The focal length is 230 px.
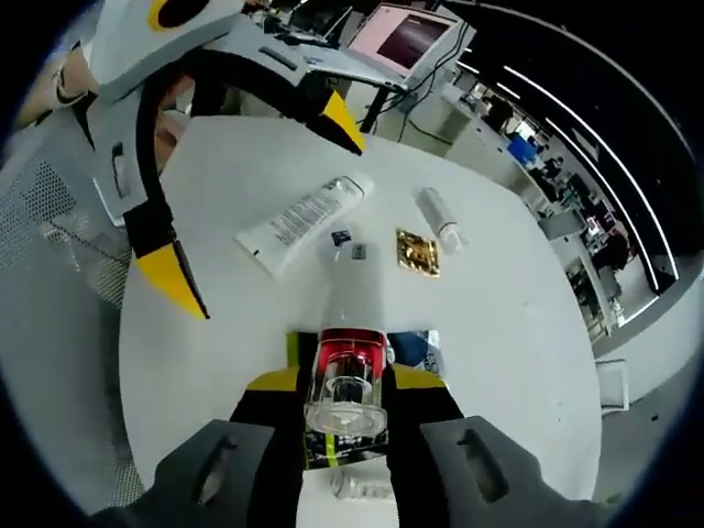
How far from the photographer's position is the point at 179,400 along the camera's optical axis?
12.0cm

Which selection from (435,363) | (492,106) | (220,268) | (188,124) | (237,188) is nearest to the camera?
(220,268)

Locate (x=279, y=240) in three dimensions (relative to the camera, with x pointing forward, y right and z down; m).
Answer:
(0.221, -0.065, -0.024)

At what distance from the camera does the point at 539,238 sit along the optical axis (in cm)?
63.8

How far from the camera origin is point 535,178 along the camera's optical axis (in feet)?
5.394

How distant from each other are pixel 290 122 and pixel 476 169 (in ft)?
8.023

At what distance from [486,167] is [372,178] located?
7.746 ft

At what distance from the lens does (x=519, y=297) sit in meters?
0.357

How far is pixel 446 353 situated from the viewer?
23.2 centimetres

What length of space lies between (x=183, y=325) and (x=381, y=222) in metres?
0.260

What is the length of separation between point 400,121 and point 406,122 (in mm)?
140

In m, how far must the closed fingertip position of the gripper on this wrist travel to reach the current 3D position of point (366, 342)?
0.016

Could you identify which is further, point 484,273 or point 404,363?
point 484,273

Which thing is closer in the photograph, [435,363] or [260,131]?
[435,363]

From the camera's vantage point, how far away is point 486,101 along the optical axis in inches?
112.83

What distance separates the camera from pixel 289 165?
307 mm

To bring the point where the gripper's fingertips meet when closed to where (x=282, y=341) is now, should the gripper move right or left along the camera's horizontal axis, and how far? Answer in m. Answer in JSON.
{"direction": "left", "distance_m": 0.065}

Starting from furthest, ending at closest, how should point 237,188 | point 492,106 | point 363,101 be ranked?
point 492,106 → point 363,101 → point 237,188

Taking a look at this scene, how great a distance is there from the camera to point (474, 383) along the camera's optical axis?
0.729 ft

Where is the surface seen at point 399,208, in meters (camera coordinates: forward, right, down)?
(0.344, 0.081, -0.087)

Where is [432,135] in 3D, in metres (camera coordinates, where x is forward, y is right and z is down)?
(3.000, 1.308, -1.974)

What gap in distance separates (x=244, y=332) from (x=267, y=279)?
0.179 feet

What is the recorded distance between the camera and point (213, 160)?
0.262 metres

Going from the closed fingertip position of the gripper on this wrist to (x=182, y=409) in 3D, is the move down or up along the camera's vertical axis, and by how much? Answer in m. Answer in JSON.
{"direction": "down", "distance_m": 0.054}

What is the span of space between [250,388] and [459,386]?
0.753ft

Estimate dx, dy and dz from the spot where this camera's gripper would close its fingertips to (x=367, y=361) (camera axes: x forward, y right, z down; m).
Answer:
(-0.015, -0.001, -0.006)

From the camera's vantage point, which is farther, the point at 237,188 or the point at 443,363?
the point at 237,188
